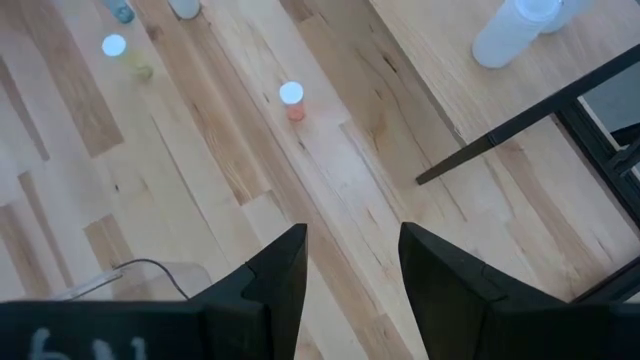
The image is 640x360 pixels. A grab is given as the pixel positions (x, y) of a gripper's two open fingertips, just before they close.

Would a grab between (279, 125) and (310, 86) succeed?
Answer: Yes

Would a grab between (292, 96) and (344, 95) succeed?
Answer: No

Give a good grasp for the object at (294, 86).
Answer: [[275, 108], [313, 100]]

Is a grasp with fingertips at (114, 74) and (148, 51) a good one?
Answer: Yes

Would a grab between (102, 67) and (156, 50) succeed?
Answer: Yes

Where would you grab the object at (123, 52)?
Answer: [[115, 73], [143, 47]]

